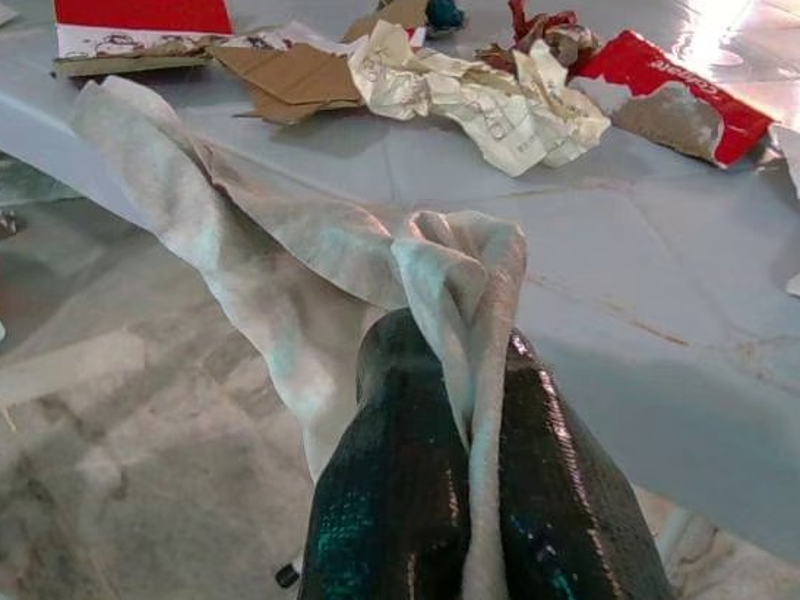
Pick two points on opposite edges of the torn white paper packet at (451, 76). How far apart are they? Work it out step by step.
Physical size ≈ 12.4 cm
Edge pixels: (368, 39), (596, 143)
Size in the image = √((596 − 368)² + (143 − 39)²) = 251 px
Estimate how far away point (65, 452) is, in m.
0.97
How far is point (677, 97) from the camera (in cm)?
33.3
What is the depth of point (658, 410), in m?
0.19
